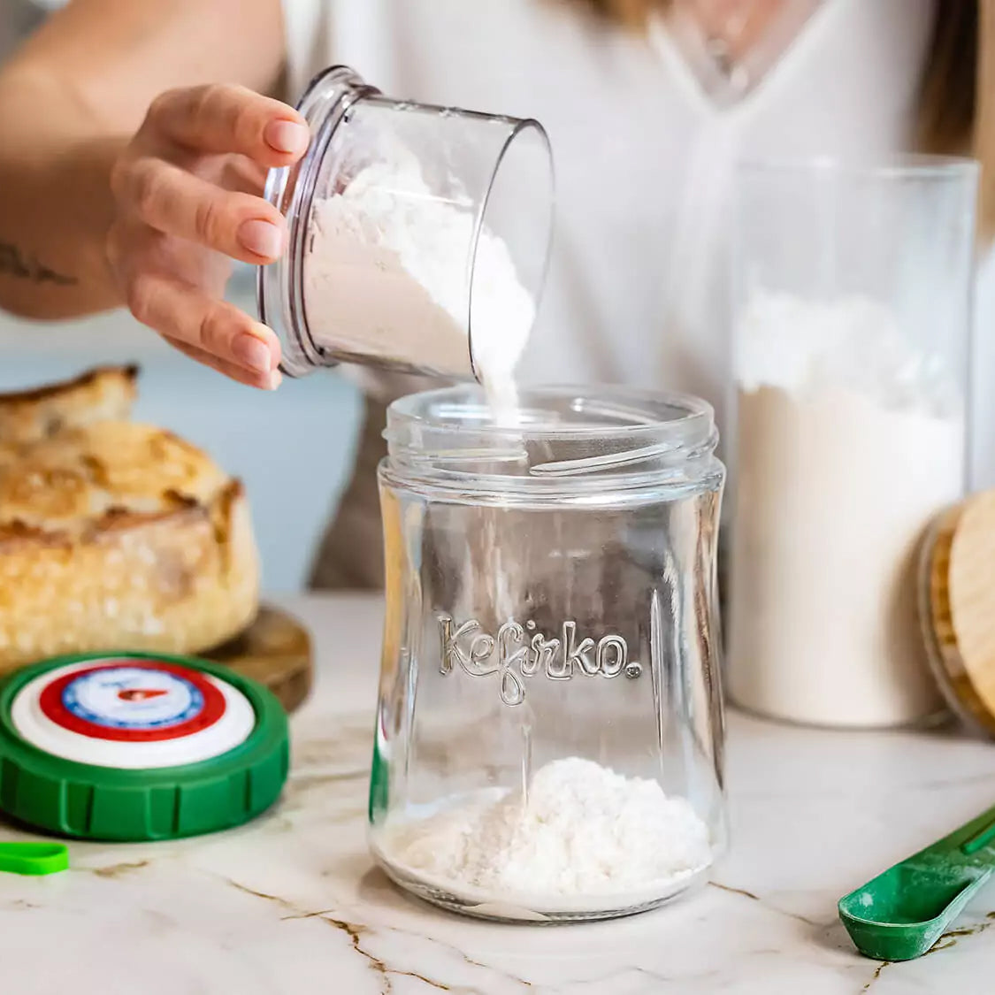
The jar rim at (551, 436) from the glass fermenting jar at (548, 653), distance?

around 62 mm

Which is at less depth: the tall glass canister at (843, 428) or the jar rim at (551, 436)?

the jar rim

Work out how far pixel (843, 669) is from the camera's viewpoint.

around 727 mm

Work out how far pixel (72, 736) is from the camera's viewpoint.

around 635 mm

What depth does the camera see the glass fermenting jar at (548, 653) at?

around 596 mm

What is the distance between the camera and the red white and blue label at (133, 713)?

around 642 mm

